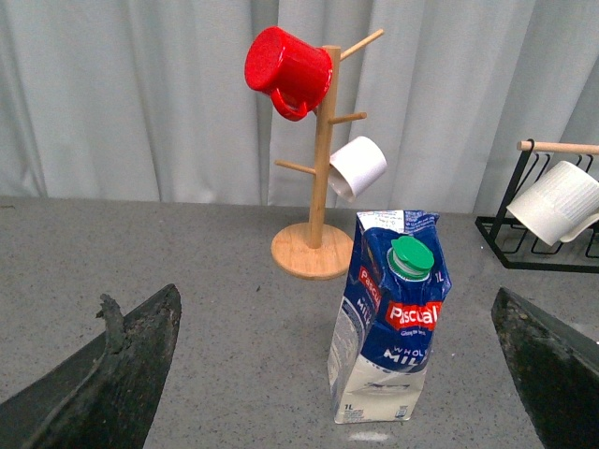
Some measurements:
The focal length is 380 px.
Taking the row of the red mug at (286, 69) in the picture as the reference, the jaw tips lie below it.
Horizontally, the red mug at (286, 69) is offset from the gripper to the left.
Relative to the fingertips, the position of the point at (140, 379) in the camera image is lower.
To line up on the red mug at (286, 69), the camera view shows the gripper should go up.
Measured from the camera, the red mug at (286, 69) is 15in away.
